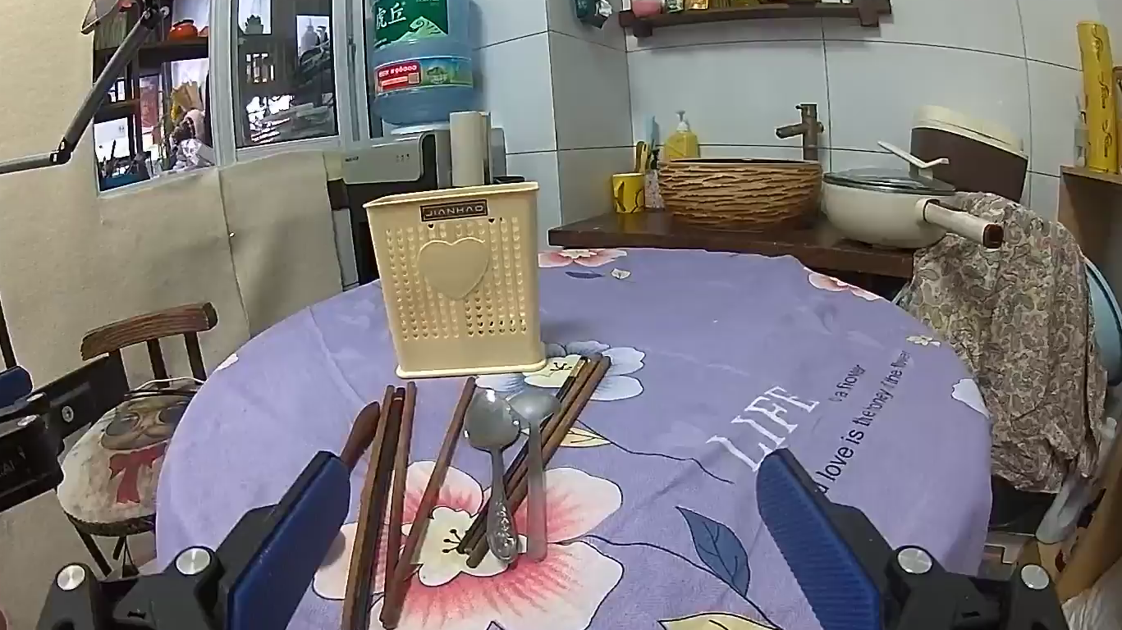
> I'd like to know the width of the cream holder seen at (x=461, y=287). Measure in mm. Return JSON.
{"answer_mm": 130}
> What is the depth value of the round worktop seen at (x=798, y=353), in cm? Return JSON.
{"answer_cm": 40.5}
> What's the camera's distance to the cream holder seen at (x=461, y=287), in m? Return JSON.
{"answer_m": 0.407}
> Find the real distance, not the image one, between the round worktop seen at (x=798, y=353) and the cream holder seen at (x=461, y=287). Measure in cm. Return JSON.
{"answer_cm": 29.5}
